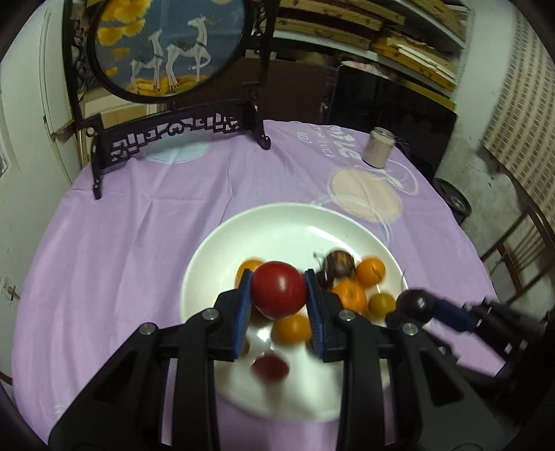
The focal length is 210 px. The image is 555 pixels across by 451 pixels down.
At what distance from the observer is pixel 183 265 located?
0.235 m

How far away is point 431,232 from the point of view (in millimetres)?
335

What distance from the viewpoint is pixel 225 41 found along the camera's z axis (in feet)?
0.943

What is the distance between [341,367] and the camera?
0.175 meters

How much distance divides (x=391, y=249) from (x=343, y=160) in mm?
249

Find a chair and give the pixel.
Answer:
(520, 243)

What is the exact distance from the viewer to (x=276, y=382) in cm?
16.0

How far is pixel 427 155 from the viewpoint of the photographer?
1175mm

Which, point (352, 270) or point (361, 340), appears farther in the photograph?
point (352, 270)

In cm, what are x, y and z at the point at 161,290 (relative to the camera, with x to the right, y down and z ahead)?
(-13.4, 8.0, 20.9)

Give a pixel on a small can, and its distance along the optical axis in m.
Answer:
[379, 147], 0.435 m

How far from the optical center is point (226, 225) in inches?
9.59

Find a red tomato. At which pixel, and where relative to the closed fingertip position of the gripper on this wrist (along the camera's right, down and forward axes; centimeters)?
[279,290], offset (0.1, -0.1, -3.0)

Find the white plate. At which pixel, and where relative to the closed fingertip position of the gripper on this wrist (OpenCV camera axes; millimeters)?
[278, 222], offset (1, -32, 147)

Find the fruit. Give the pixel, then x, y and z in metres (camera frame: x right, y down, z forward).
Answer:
(415, 304), at (0.092, 0.056, 0.113)

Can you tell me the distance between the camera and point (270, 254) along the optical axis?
0.258m

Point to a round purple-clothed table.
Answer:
(139, 226)

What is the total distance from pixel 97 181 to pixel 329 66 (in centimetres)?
117.9

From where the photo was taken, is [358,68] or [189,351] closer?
[189,351]

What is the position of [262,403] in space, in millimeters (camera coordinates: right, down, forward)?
(-13, 159, 134)

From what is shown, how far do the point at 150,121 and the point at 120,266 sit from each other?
0.908 feet

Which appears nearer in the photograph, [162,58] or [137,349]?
[137,349]

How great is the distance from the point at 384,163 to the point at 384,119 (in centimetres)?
78.3
